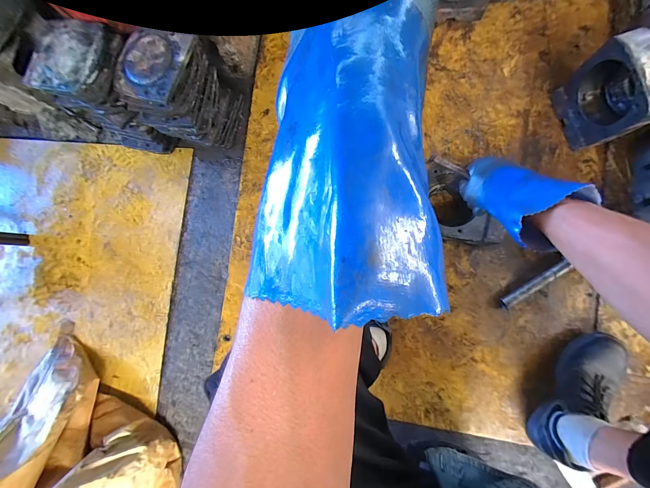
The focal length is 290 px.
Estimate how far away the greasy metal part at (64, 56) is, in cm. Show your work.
Edges: (76, 20), (54, 92)
Physical size ~ 15.2 cm
Apparent size = sqrt((76 - 54)**2 + (92 - 20)**2) = 75 px
Depth = focal length * physical size / apparent size = 290 * 15.2 / 75 = 58.8 cm
